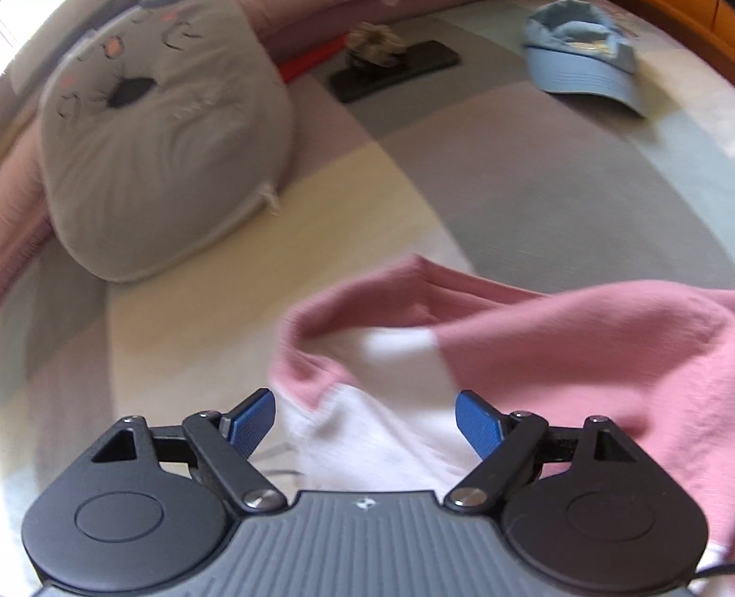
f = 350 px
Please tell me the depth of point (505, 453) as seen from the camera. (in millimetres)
Depth: 74 millimetres.
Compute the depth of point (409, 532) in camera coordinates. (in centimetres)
The camera is 5.1 centimetres from point (409, 532).
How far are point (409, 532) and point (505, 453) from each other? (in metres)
The distance is about 0.035 metres.
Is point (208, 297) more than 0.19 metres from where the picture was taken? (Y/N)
Y
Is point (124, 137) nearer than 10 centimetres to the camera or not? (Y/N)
N
